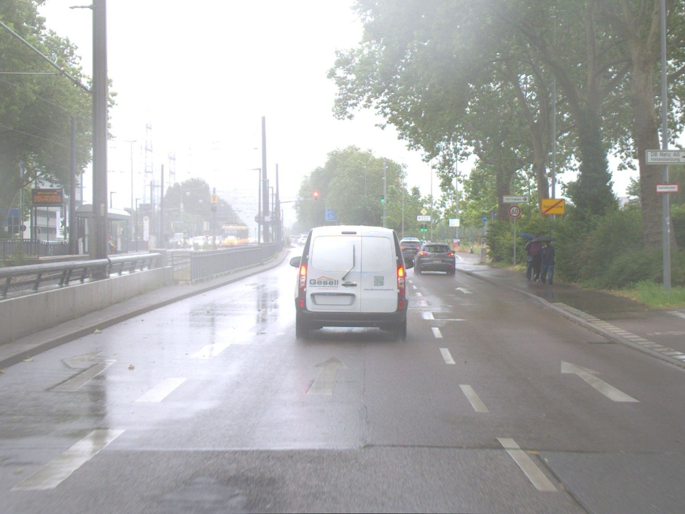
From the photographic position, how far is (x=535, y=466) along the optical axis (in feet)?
32.8

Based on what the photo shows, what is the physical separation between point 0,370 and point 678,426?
7.27 m

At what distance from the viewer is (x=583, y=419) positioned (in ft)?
42.7

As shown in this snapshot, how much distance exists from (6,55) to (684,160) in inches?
1704

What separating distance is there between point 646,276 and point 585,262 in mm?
8668

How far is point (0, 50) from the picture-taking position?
69904 mm

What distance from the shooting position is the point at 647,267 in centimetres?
3993

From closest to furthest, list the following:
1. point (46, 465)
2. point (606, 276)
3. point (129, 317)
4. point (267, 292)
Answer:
point (46, 465)
point (267, 292)
point (129, 317)
point (606, 276)

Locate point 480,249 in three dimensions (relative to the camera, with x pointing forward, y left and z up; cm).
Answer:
(7052, -665, 37)

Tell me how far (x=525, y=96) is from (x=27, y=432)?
54.7 metres

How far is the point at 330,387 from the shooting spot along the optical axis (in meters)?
21.8

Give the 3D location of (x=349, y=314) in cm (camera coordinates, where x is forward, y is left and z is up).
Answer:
(2178, -11, -85)

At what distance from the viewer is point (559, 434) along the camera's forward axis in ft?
38.4

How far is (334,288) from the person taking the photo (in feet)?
71.8

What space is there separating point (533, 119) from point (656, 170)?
97.2ft

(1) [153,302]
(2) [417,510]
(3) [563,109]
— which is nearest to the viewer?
(2) [417,510]

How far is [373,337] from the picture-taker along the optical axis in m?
21.8

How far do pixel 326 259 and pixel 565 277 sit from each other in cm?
2834

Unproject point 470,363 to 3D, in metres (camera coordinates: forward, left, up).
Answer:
(18.52, -1.61, -1.34)

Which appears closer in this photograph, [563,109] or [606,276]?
[606,276]

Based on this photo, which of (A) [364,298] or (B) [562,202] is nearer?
(A) [364,298]

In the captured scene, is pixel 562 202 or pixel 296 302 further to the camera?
pixel 562 202

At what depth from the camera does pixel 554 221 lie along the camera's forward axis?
5679cm
